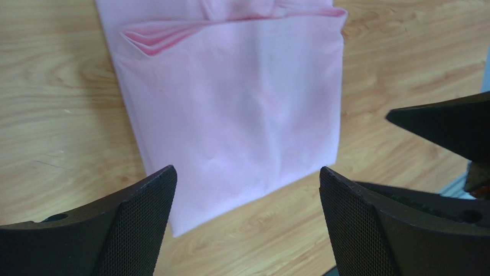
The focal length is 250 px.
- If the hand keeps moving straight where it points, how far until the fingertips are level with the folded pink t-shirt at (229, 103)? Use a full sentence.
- To be level with the folded pink t-shirt at (229, 103), the gripper must still advance 10.7 cm.
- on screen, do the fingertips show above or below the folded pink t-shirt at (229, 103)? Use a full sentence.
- The fingertips appear below the folded pink t-shirt at (229, 103) in the picture.
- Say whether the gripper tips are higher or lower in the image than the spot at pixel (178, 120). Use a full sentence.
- The gripper tips are lower in the image.
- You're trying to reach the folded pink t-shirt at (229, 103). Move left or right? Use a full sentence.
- With respect to the fingers, the folded pink t-shirt at (229, 103) is located on the left.
